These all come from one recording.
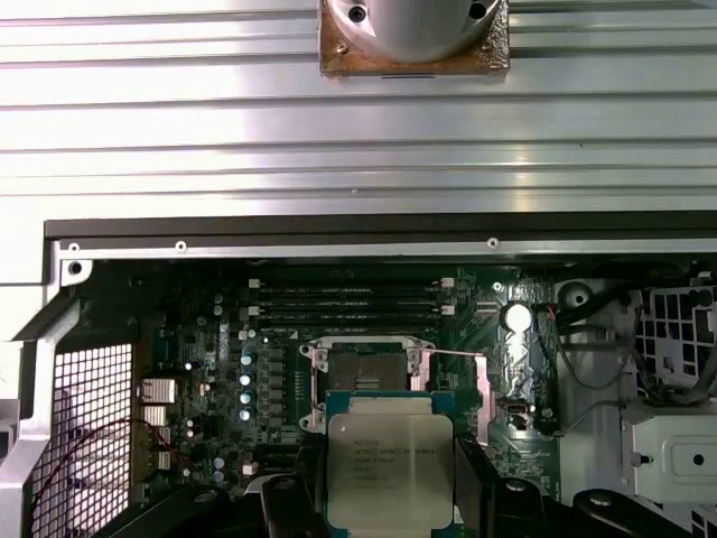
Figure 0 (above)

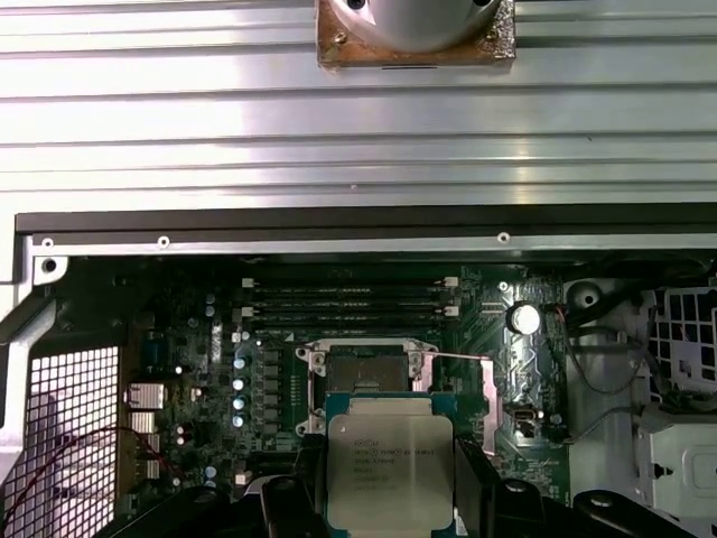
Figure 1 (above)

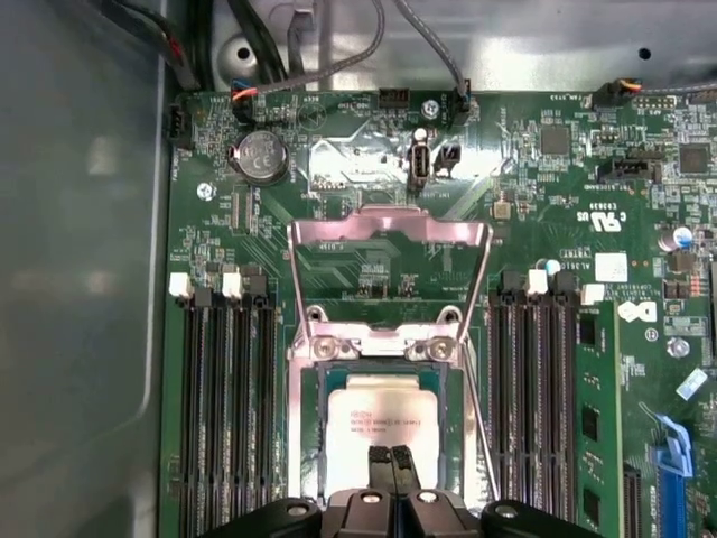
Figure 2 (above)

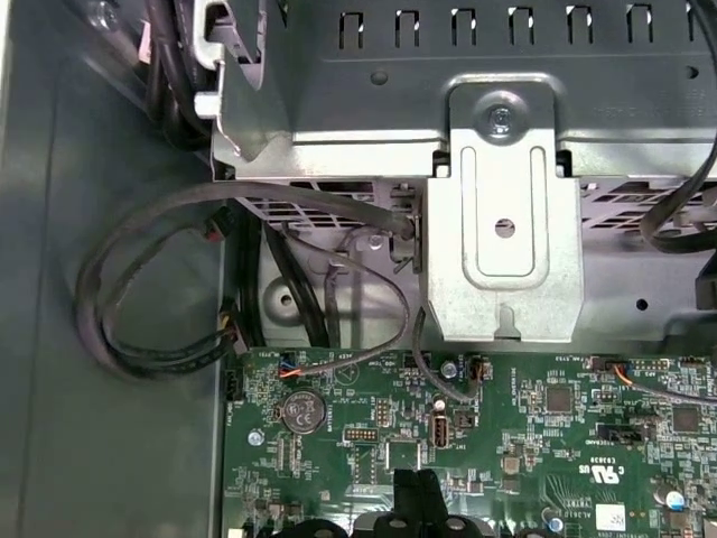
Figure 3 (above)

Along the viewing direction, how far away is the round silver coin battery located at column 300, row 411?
Roughly 213 millimeters.
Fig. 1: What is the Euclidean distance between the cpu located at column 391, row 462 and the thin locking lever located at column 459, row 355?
Roughly 164 millimeters.
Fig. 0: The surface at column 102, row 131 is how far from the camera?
Roughly 388 millimeters.
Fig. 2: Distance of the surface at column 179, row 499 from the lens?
Roughly 178 millimeters.
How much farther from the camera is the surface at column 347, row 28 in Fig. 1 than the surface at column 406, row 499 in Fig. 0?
215 millimeters.
